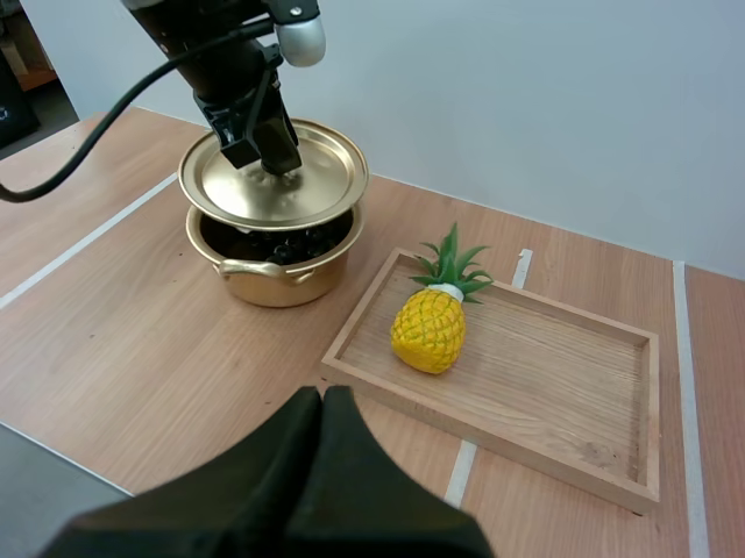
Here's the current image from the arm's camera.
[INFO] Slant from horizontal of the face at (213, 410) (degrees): 0
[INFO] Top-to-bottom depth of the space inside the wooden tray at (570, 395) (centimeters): 1.6
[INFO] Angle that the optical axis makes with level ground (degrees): 46
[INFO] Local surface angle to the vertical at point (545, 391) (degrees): 89
